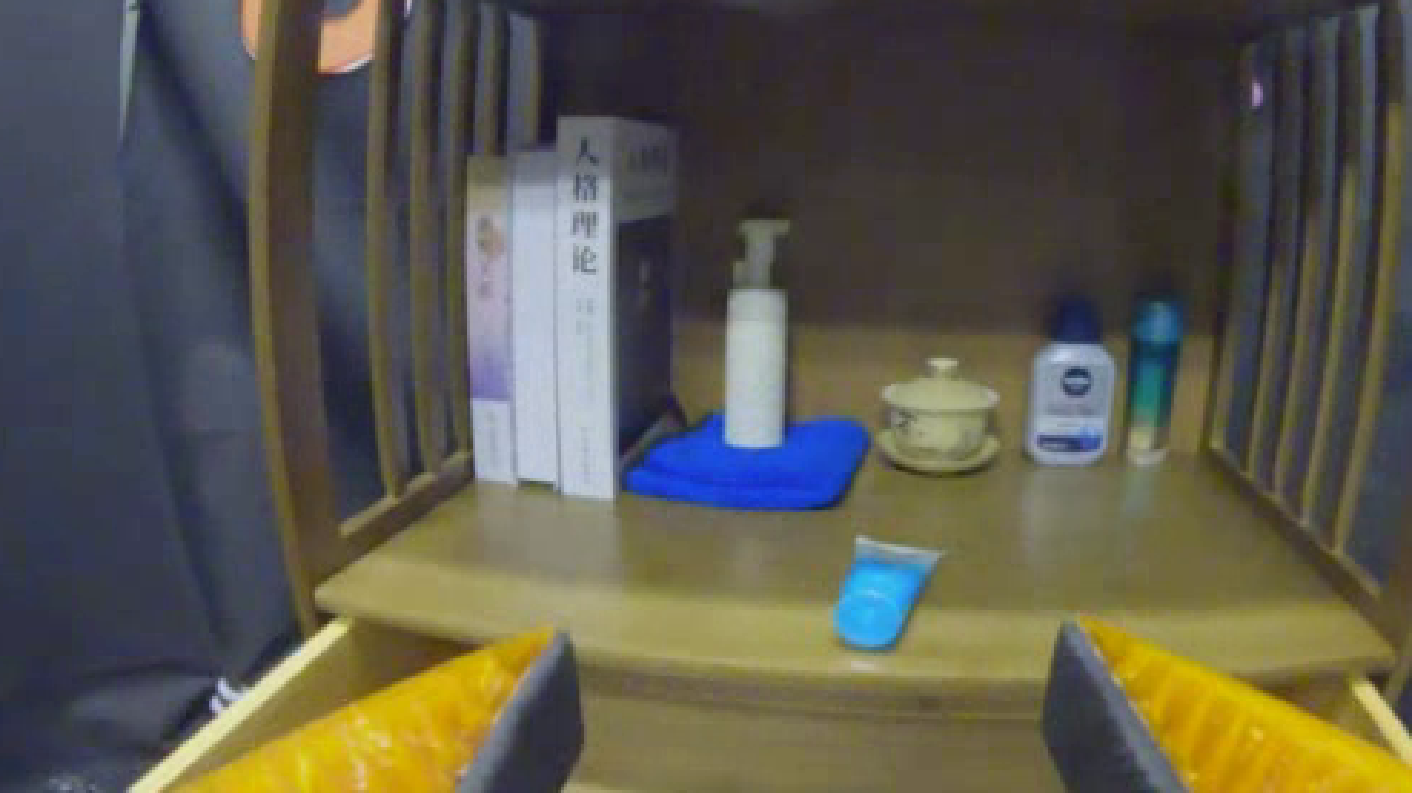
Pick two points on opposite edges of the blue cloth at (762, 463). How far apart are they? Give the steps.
True size ≈ 14.9 cm
Edge pixels: (640, 463), (860, 463)
Size in the image = 860 - 640 = 220 px
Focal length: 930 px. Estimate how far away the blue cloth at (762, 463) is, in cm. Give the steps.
Depth = focal length * true size / size in the image = 930 * 14.9 / 220 = 63.0 cm
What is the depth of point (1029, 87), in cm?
66.2
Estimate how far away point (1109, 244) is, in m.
0.671
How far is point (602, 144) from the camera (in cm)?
53.7
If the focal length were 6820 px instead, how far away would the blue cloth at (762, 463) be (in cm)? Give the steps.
Depth = focal length * true size / size in the image = 6820 * 14.9 / 220 = 461.9 cm
